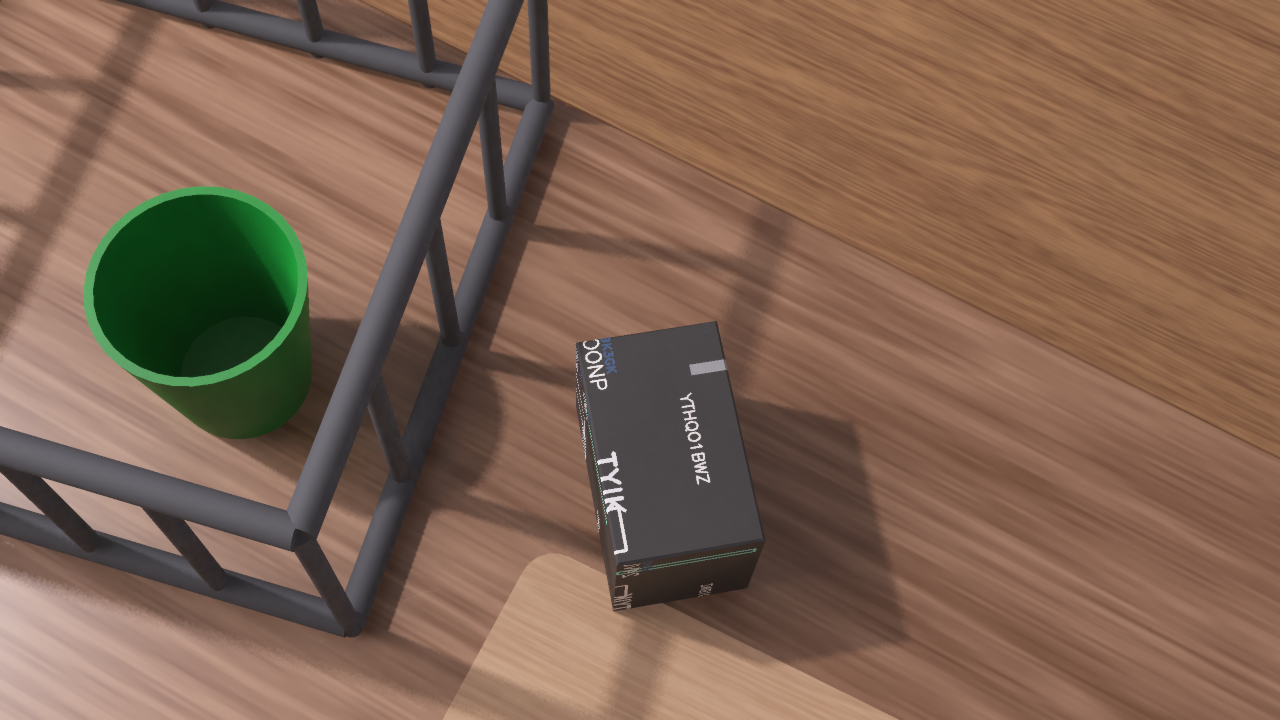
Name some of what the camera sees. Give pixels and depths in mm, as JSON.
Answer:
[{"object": "box", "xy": [667, 465], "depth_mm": 504}]

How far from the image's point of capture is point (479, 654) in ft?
1.770

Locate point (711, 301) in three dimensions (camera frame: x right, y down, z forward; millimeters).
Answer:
(27, -22, 594)

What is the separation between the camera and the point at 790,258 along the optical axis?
603 mm

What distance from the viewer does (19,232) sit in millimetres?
595

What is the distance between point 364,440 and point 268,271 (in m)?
0.069

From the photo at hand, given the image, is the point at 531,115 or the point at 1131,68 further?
the point at 1131,68

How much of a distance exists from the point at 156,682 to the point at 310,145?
0.211 metres

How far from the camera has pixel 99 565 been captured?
0.548 m

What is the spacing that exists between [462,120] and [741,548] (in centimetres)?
15.9

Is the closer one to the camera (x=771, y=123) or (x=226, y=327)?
(x=226, y=327)

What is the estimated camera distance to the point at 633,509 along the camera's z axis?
49.8cm

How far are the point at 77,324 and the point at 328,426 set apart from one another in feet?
0.604

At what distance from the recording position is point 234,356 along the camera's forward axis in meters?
0.575

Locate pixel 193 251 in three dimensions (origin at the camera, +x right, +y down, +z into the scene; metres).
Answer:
(-0.152, -0.037, 0.542)

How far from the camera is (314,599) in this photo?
534 millimetres

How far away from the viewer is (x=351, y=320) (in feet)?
1.924

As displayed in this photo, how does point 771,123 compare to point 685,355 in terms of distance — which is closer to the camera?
point 685,355
